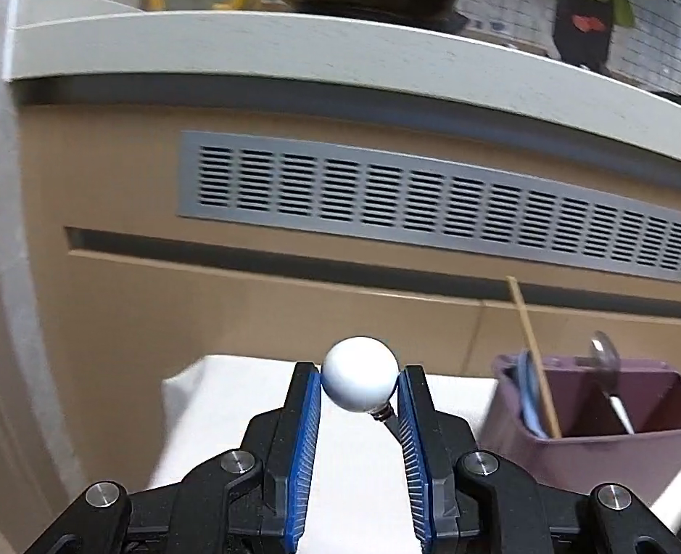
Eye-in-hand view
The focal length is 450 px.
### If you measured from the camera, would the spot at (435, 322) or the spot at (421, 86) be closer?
The spot at (421, 86).

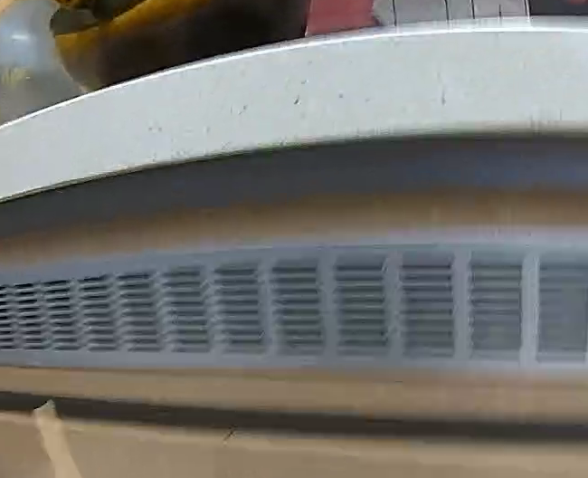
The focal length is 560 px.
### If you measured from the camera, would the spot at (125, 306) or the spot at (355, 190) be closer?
The spot at (355, 190).

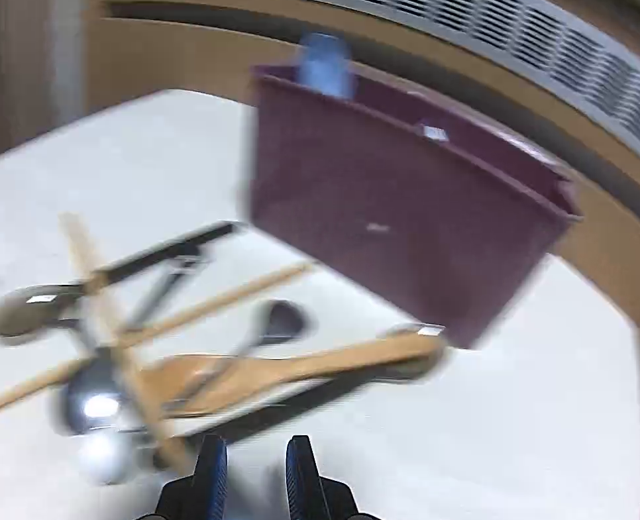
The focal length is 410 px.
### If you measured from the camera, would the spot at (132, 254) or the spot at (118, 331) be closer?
The spot at (118, 331).

